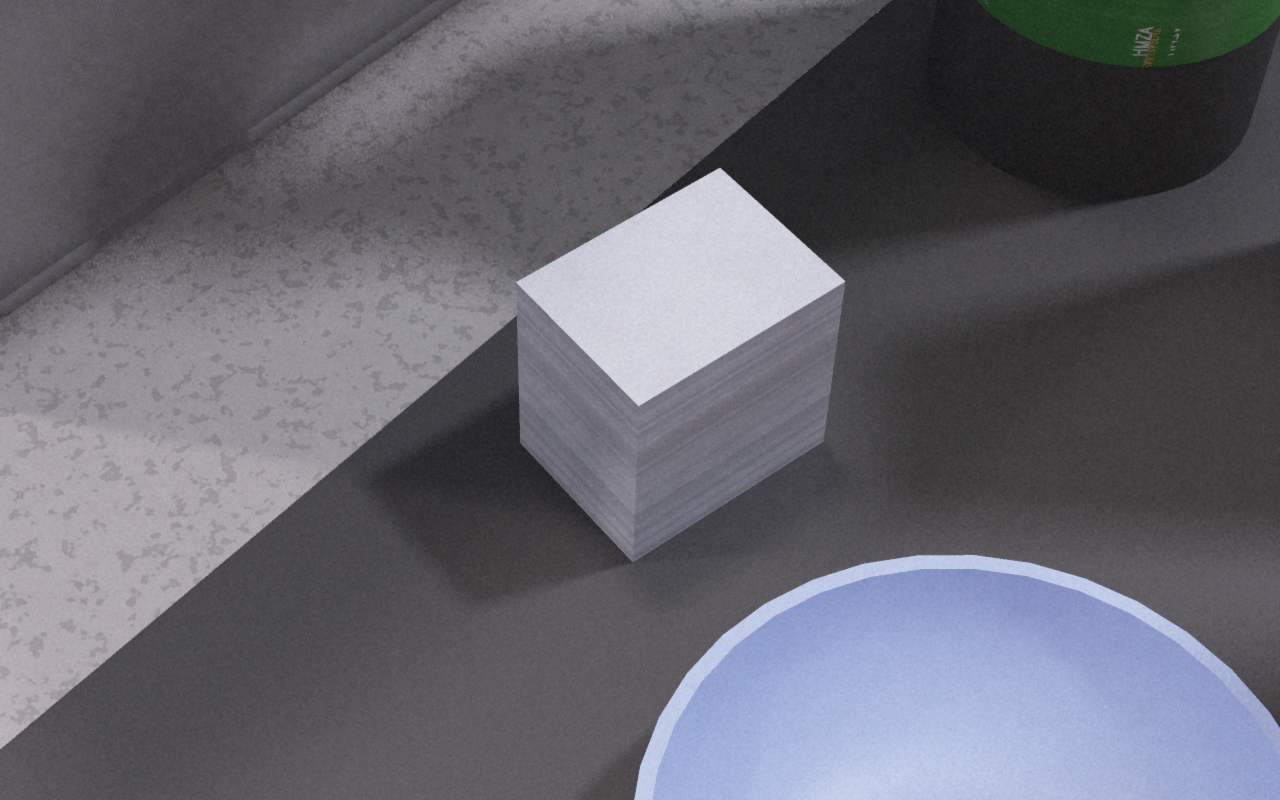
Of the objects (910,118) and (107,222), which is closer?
(107,222)

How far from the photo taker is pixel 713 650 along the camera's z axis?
415 mm

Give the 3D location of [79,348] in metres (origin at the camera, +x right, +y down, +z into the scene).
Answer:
(-0.117, -0.011, 0.495)

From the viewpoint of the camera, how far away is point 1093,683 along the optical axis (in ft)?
1.409

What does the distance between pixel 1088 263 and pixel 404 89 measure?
16.0cm

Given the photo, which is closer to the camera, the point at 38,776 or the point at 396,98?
the point at 38,776

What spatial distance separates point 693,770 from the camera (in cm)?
41.1

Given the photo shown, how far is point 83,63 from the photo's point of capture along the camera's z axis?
0.419 m

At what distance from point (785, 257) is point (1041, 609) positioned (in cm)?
8.2

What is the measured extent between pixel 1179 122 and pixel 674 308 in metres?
0.139

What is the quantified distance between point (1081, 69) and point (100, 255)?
214 millimetres

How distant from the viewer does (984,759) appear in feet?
1.421

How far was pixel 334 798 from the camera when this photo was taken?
0.430 m

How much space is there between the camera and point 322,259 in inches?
20.14

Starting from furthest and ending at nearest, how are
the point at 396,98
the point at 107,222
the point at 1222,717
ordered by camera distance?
the point at 396,98, the point at 107,222, the point at 1222,717

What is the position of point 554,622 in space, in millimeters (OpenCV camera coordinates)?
(-16, 43, 455)

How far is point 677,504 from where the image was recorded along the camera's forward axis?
0.461m

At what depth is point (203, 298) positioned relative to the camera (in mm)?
504

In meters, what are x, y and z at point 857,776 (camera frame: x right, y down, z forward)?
(0.040, 0.068, 0.430)

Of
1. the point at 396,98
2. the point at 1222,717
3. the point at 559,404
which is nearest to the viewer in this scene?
the point at 1222,717

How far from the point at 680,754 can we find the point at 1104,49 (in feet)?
0.603
